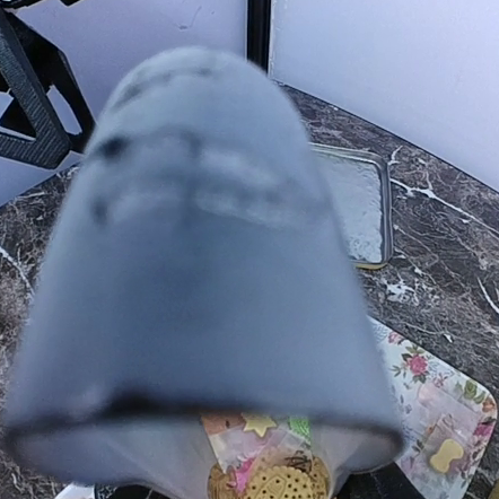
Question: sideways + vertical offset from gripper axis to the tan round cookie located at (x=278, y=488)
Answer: 0.8 cm to the right, 13.1 cm down

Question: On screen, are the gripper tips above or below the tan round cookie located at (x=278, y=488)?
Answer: above

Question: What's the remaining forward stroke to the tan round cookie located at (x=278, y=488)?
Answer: 5.4 cm

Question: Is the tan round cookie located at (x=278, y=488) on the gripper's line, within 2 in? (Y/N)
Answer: N

